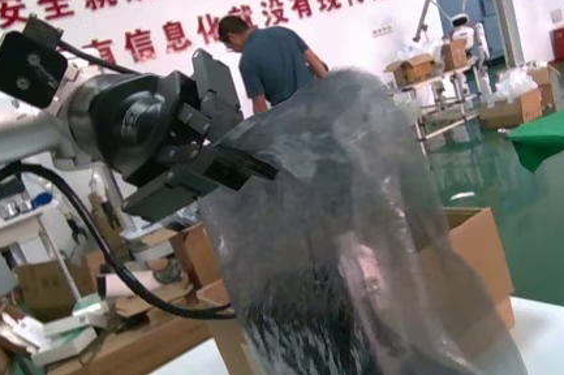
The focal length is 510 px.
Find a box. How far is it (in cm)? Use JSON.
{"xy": [526, 108], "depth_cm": 458.7}
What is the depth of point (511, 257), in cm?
242.6
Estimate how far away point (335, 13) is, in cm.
558.2
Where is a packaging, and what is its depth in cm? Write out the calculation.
Pixel: (414, 69)
Edge pixels: (393, 76), (435, 62)
Size in the image = √((435 - 393)² + (76 - 62)²) = 44 px
Real size ≈ 41.9 cm
Distance from the camera = focal length × real size / size in the image = 510 × 41.9 / 44 = 485.7 cm
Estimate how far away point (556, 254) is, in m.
2.302
